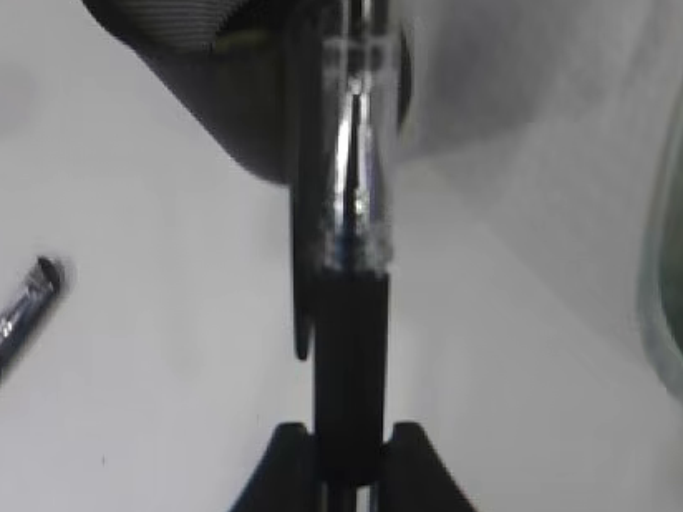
Of the surface at 292,487 and the pen holder at pixel 224,27, the shallower in depth is the surface at 292,487.
The camera is separated from the surface at 375,148 by 4.0 inches.
The camera's distance to the surface at 406,405 comes out to 10.8 inches.
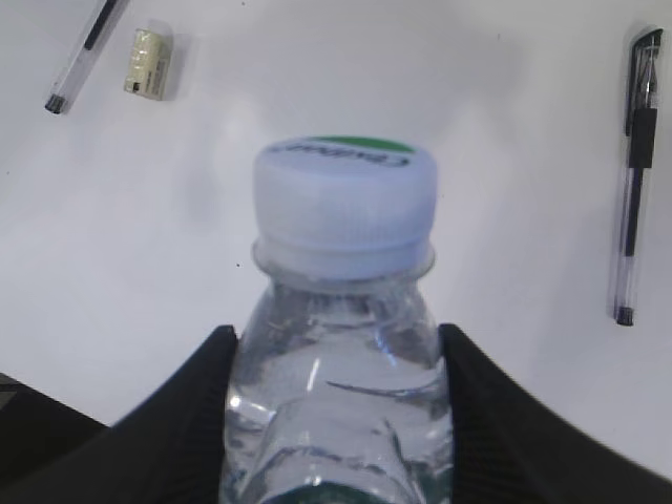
Of the surface at 362,407 and the surface at 599,50, the shallower in depth is the surface at 362,407.
The camera is separated from the surface at 445,116 by 10.7 inches.
The camera's distance to the surface at 500,428 comes out to 3.0 inches.
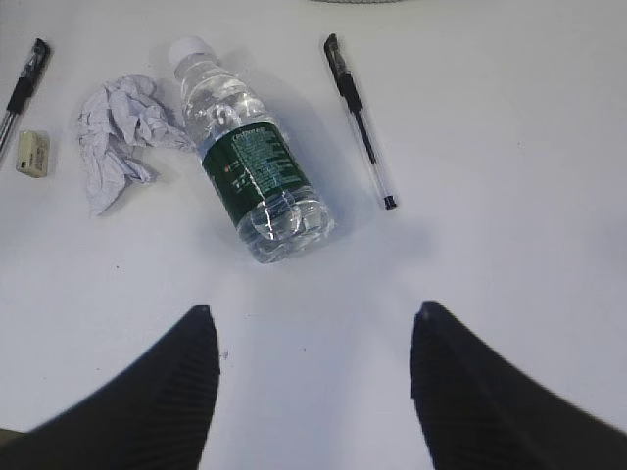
The camera is separated from the surface at 582,330 by 12.7 inches.
The camera's distance to the surface at 205,204 comes out to 14.6 inches.
